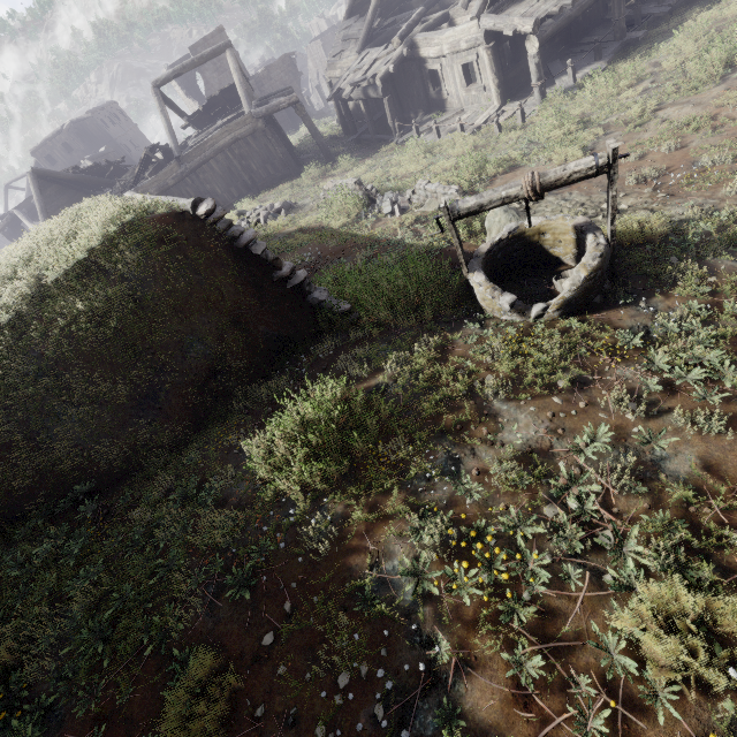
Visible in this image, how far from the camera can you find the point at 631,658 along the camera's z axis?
2.63m

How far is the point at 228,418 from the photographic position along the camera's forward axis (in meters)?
5.77

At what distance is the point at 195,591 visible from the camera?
3.88 m

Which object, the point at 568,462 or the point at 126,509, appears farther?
the point at 126,509

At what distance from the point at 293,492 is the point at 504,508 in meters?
2.36

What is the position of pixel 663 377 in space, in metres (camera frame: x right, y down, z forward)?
(3.38, 0.10, 4.21)

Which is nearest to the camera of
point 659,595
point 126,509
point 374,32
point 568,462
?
point 659,595

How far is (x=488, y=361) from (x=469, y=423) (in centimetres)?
109

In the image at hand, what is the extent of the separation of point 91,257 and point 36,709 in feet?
18.1

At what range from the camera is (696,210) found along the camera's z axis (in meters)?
6.15

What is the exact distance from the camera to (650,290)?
17.5 ft

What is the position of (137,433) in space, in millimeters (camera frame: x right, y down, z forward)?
(-3500, 986, 5586)

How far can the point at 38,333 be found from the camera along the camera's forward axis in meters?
5.34

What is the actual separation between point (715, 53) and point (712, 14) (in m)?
5.80

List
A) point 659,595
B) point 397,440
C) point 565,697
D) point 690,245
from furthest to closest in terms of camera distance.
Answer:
point 690,245
point 397,440
point 659,595
point 565,697

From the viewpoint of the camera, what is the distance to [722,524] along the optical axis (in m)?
3.00

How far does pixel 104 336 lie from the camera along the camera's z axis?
5.41 meters

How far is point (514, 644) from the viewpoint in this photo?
2.86m

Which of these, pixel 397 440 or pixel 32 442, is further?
pixel 32 442

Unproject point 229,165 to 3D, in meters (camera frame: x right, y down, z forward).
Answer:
(-7.50, -10.99, 19.92)

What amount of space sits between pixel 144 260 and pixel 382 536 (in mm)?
5206

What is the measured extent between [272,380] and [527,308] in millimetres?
4227

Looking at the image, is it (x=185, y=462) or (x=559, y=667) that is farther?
(x=185, y=462)
